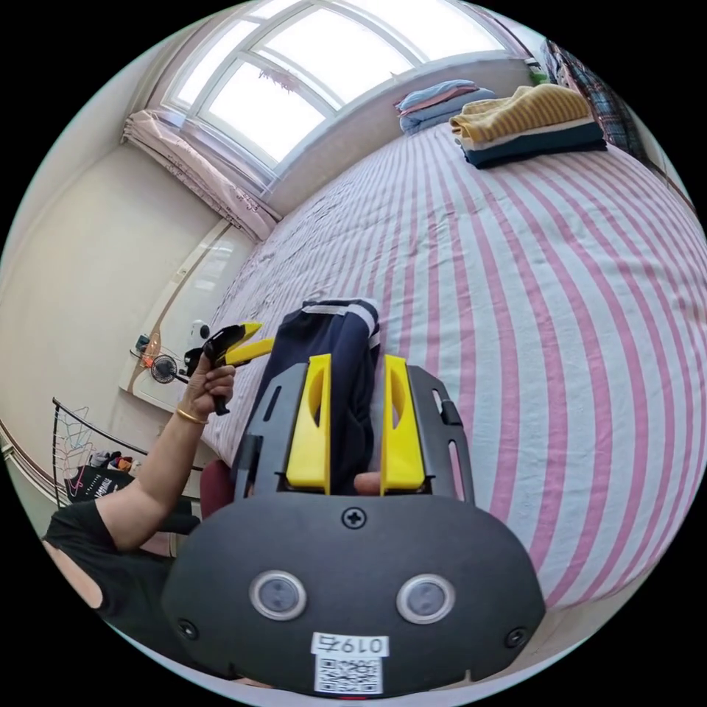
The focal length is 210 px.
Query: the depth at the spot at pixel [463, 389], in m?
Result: Approx. 0.170 m
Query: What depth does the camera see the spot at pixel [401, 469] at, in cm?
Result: Approx. 6.2 cm
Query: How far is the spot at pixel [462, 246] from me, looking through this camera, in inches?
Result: Approx. 9.5 in
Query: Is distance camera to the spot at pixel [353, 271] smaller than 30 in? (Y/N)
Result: Y
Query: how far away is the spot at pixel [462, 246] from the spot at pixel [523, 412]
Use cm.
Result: Approx. 23.1 cm
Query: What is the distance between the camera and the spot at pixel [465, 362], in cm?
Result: Approx. 18.1 cm
